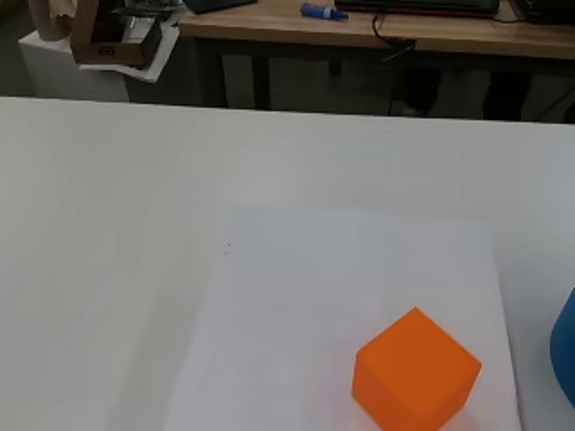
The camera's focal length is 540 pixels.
Could you estimate how far point (162, 286) is from the camera?
approximately 54.6 cm
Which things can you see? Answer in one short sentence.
I can see an orange cube, a white sheet on a white table, part of a blue object, and a wooden desk with a few items on it behind.
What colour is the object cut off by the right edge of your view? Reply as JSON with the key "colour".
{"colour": "blue"}
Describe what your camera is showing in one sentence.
An orange cube sits on a white sheet on a white table, with part of a blue object at the right and a cluttered wooden-topped desk in the background.
